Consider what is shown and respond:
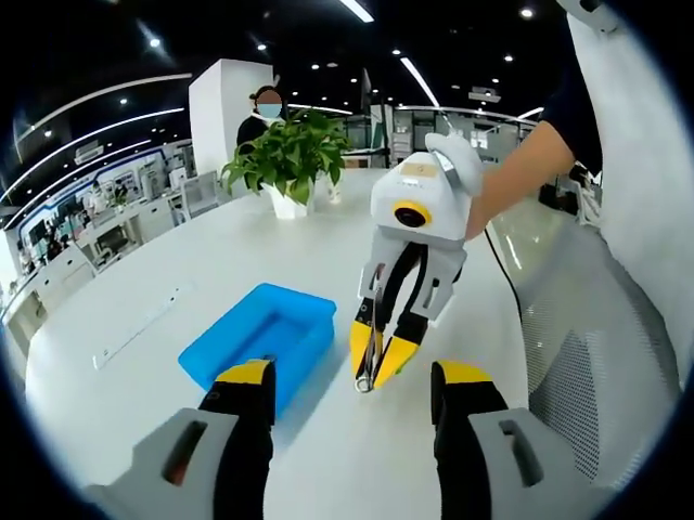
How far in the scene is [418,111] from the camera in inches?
183.72

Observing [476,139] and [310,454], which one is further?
[476,139]

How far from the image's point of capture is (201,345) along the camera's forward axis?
0.689ft

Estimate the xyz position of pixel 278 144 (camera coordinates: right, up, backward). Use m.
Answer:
(-0.205, 0.326, -0.561)

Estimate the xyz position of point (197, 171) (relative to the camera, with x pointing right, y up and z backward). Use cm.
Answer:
(-246.2, 143.1, -287.3)

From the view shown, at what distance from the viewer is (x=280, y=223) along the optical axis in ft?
2.221

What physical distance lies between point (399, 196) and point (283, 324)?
240 millimetres

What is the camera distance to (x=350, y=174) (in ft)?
4.806

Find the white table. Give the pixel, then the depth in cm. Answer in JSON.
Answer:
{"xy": [218, 261], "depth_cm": 48.2}

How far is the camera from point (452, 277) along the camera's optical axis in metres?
0.169

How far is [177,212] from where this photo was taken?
2.069 meters

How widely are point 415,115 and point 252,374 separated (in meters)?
6.178

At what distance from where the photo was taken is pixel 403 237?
0.190 meters

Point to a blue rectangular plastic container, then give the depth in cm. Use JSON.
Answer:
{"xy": [266, 330], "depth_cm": 29.0}

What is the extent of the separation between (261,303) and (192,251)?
421 millimetres

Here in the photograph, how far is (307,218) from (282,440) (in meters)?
0.624

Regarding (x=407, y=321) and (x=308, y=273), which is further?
(x=308, y=273)

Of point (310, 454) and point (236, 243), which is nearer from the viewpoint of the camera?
point (310, 454)

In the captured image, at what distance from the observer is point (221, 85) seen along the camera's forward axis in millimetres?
1990
